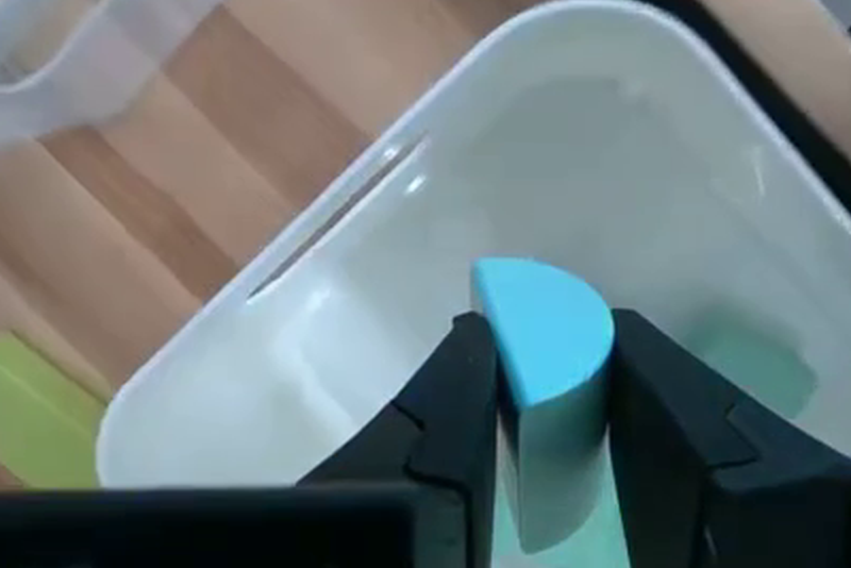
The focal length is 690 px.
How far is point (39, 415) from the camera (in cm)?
21.3
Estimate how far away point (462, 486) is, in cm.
6.1
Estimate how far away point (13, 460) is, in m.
0.216
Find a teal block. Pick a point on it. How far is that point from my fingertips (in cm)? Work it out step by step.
Where the fingertips would meet: pixel (546, 341), depth ≈ 10.9 cm
Teal block: pixel (543, 335), depth ≈ 9.4 cm
Ahead = object depth - fingertip depth = 9.4 - 10.9 = -1.5 cm
Right of the fingertips ≈ -0.2 cm
Down from the fingertips ≈ -0.3 cm
Distance = √(ahead² + right² + down²) = √((-1.5)² + (-0.2)² + (-0.3)²) = 1.5 cm
